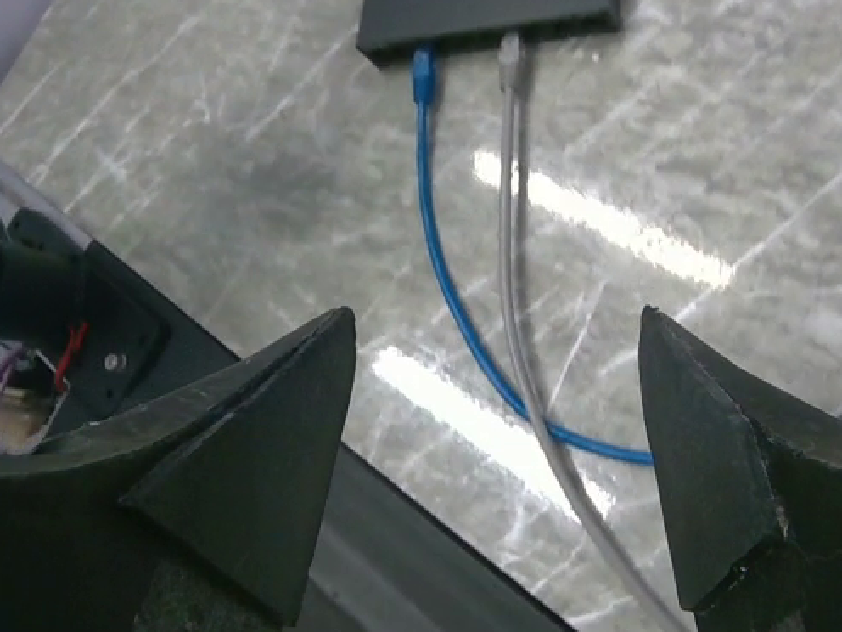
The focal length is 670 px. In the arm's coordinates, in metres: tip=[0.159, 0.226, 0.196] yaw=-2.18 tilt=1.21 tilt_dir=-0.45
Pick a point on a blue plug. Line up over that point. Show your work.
Blue plug: pixel (423, 75)
Going straight down, the gripper lands at: (660, 395)
Gap right in the image ≈ -0.124 m
Gap up in the image ≈ 0.186 m
Image right, in the arm's axes = (cos(yaw), sin(yaw)) = (cos(-2.18), sin(-2.18)) = (-0.572, -0.820)
Image up, in the arm's axes = (-sin(yaw), cos(yaw)) = (0.820, -0.572)
Move = gap right * image right + gap up * image up = -0.124 * (-0.572, -0.820) + 0.186 * (0.820, -0.572) = (0.223, -0.005) m
New position = tip + move = (0.159, 0.226) + (0.223, -0.005) = (0.382, 0.221) m
Distance to move = sqrt(0.223^2 + (-0.005)^2) = 0.223 m
Already lined up (within 0.02 m)? 0.223 >= 0.02, so no
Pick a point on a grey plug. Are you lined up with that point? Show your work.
Grey plug: pixel (508, 51)
Going straight down, the gripper lands at: (660, 395)
Gap right in the image ≈ -0.070 m
Gap up in the image ≈ 0.189 m
Image right, in the arm's axes = (cos(yaw), sin(yaw)) = (cos(-2.18), sin(-2.18)) = (-0.572, -0.820)
Image up, in the arm's axes = (-sin(yaw), cos(yaw)) = (0.820, -0.572)
Move = gap right * image right + gap up * image up = -0.070 * (-0.572, -0.820) + 0.189 * (0.820, -0.572) = (0.195, -0.051) m
New position = tip + move = (0.159, 0.226) + (0.195, -0.051) = (0.354, 0.175) m
Distance to move = sqrt(0.195^2 + (-0.051)^2) = 0.202 m
Lined up (within 0.02 m)? 0.202 >= 0.02, so no
